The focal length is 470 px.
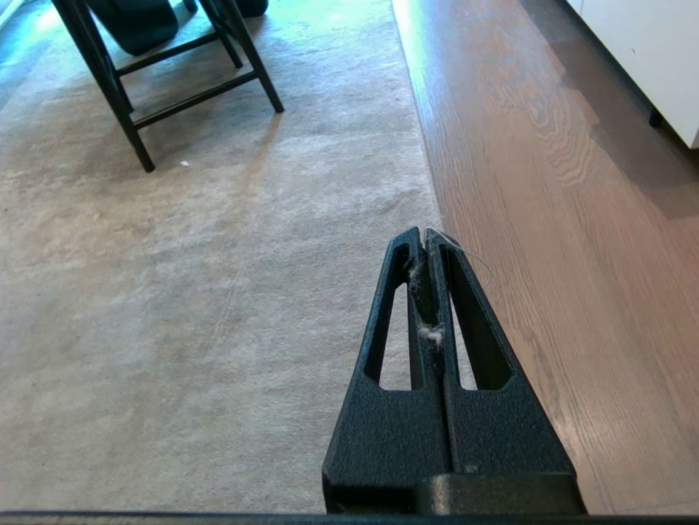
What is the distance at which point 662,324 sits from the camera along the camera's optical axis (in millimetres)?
750

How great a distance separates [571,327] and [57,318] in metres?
1.04

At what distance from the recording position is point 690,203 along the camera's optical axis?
0.89 metres

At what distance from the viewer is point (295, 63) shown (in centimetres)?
158.1

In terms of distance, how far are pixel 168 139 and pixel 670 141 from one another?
131.6cm

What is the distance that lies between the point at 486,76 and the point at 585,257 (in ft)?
2.25

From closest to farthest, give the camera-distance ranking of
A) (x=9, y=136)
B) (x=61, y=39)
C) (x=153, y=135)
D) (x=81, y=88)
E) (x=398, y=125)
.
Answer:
(x=398, y=125) < (x=153, y=135) < (x=9, y=136) < (x=81, y=88) < (x=61, y=39)

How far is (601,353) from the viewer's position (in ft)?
2.44

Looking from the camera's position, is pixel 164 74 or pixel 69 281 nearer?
pixel 69 281

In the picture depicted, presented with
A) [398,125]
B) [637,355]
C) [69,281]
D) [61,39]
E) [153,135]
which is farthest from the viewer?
[61,39]

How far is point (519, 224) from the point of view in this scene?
3.123 feet

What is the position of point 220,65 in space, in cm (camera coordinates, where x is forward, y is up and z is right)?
(167.6, 67.5, -43.9)

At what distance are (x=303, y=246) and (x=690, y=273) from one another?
0.74 metres

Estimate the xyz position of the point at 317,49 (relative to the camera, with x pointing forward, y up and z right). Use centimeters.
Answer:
(160.7, 71.0, -10.5)

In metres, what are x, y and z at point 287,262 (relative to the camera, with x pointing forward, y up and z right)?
(1.019, 0.000, -0.129)

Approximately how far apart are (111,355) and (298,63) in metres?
1.07

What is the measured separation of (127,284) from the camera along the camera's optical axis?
108.1 cm

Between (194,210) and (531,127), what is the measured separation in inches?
33.41

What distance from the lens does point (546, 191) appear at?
0.99m

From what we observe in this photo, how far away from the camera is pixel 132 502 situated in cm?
73.4

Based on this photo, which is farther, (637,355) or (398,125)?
(398,125)

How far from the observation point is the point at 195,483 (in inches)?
30.03
